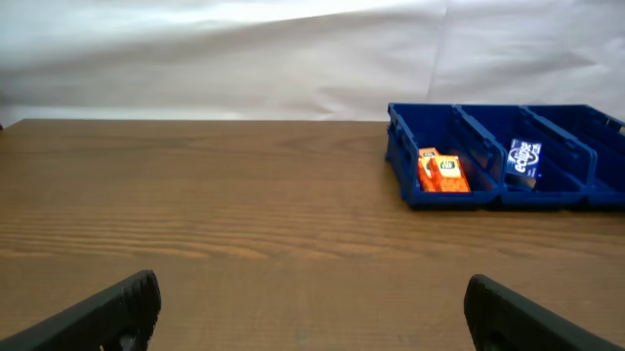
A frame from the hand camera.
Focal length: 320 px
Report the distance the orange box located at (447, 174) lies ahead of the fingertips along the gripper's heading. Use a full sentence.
The gripper's remaining advance to be level with the orange box located at (447, 174) is 0.284 meters.
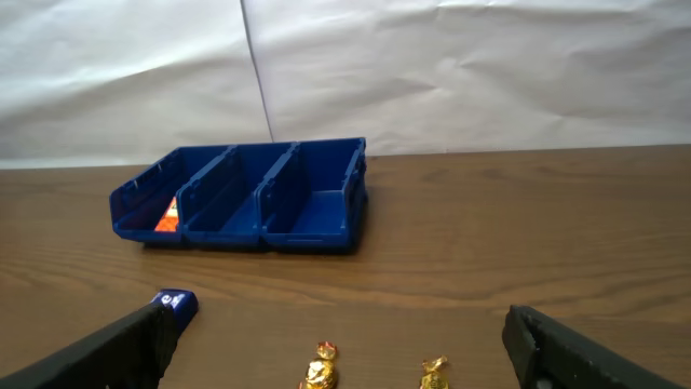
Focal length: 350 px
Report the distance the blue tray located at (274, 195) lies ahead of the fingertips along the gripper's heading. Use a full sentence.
The gripper's remaining advance to be level with the blue tray located at (274, 195) is 0.282 meters.
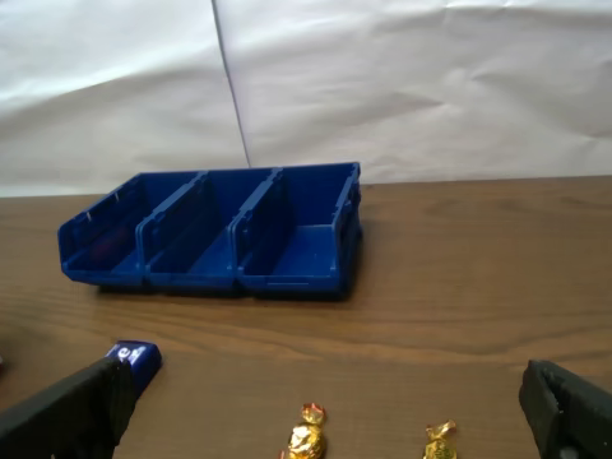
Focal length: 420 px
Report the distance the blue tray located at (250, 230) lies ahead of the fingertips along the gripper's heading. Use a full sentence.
The gripper's remaining advance to be level with the blue tray located at (250, 230) is 0.280 meters.
